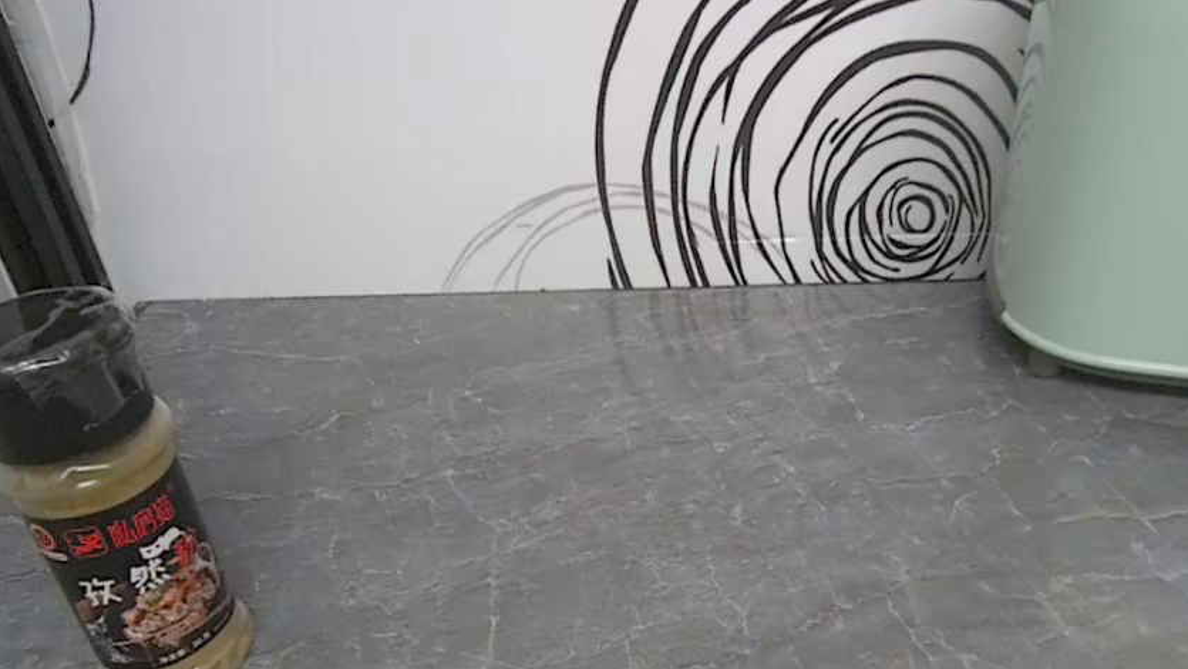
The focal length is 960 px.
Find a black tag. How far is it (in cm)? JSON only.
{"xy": [134, 554], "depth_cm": 24.6}
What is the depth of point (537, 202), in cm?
49.3
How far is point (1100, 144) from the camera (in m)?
0.340
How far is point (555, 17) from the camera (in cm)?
45.1
